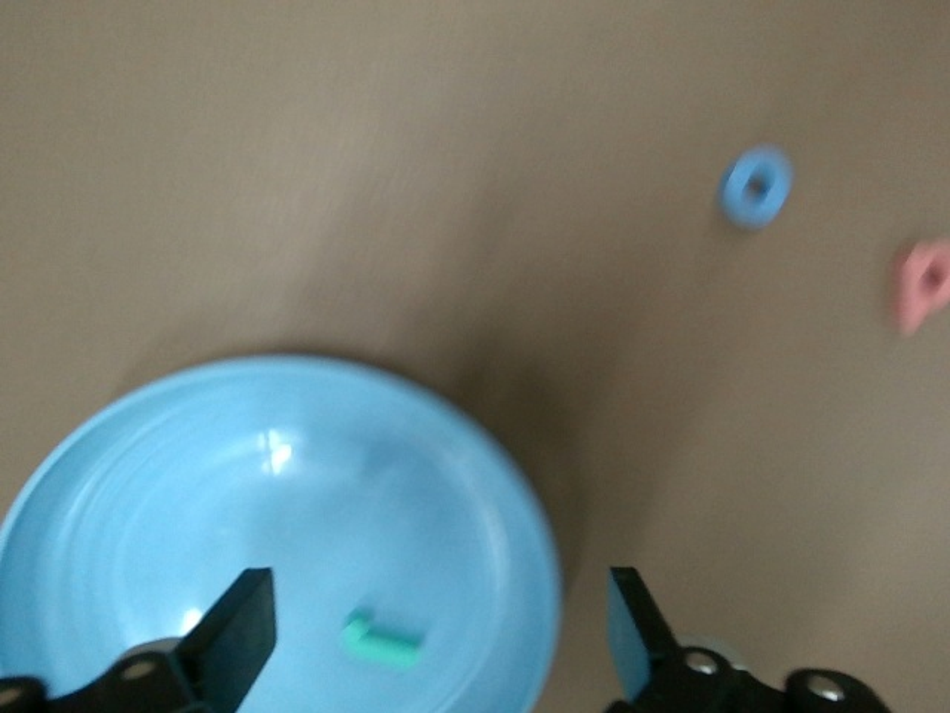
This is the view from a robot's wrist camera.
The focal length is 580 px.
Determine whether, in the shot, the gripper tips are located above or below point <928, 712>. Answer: Above
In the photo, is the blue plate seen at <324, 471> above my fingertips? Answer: Yes
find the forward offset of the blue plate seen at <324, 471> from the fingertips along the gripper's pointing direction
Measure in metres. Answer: Around 0.053 m
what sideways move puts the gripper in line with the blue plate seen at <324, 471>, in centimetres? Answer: 4.8 cm to the left
